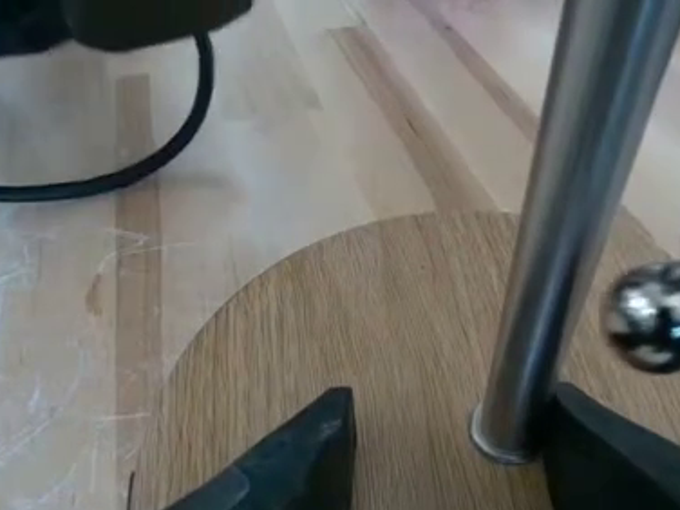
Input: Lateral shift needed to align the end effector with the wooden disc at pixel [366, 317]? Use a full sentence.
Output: The horizontal offset in the image from the tool tip to the wooden disc at pixel [366, 317] is 0.8 in to the left.
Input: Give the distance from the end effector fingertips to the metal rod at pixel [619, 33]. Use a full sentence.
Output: Distance from the claw tips to the metal rod at pixel [619, 33] is estimated at 2.8 in.
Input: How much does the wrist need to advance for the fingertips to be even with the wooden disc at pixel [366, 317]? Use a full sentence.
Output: Measured along the approach axis, the fingertips are short of the wooden disc at pixel [366, 317] by 2.2 in.
